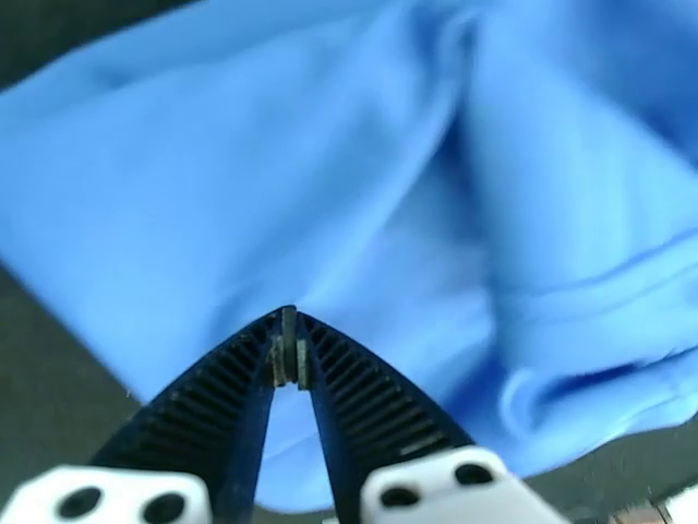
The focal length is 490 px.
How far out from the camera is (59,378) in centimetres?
17.5

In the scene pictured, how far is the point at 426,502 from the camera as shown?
0.237 ft

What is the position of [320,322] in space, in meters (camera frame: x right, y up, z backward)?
(-0.008, -0.016, -0.127)

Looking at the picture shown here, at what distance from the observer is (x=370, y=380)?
105 mm

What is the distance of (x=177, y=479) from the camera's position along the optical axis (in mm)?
75

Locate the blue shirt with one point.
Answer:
(327,164)

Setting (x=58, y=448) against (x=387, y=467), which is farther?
(x=58, y=448)

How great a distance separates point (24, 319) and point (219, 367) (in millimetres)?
97

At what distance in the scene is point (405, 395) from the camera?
99 millimetres

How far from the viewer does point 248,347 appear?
0.117m

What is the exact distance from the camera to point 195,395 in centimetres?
9.8

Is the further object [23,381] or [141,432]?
[23,381]

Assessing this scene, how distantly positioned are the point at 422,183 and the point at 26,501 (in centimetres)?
12.2

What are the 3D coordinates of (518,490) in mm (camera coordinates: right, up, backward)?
(25, -35, -74)

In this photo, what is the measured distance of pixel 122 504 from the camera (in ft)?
0.226

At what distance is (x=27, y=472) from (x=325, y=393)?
164mm

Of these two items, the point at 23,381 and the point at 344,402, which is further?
the point at 23,381
